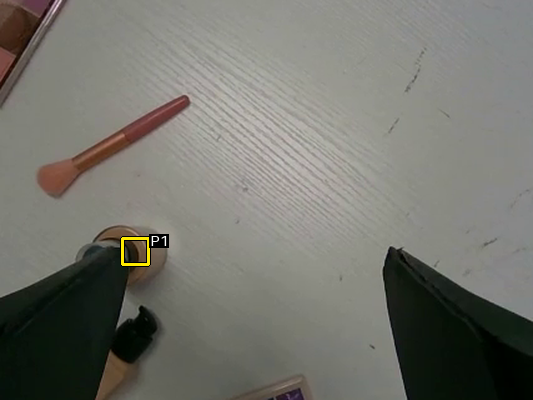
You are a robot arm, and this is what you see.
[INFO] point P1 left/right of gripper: left
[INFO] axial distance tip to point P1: 7.7 cm
